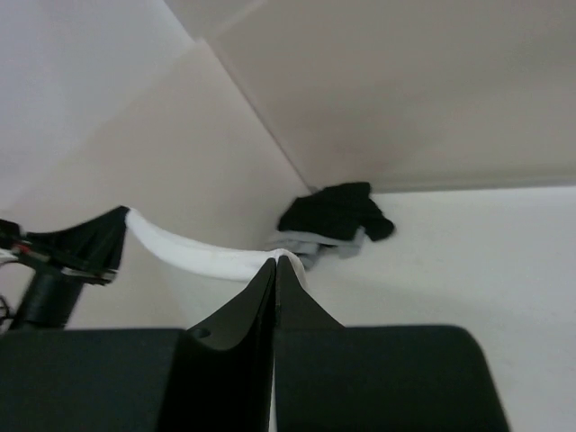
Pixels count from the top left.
[request] i need the depth for the spot at pixel x=304, y=37
[reply] about 75.2 centimeters
[request] Distance, the spot at pixel x=304, y=37 to the spot at pixel x=555, y=408?
[reply] about 76.8 centimeters
[request] Between the spot at pixel x=97, y=155 and the spot at pixel x=473, y=277, what's the distance?
[reply] about 79.0 centimeters
[request] Estimate the camera's range to the spot at pixel x=97, y=155.
[reply] about 74.3 centimeters
[request] What's the depth to the spot at pixel x=473, y=277?
[reply] about 64.8 centimeters
[request] From where the camera is, is the spot at pixel x=346, y=217 the more distant one compared to the spot at pixel x=555, y=408?
[reply] yep
[request] Estimate the distance from the camera to the spot at pixel x=260, y=76.
[reply] about 91.5 centimeters
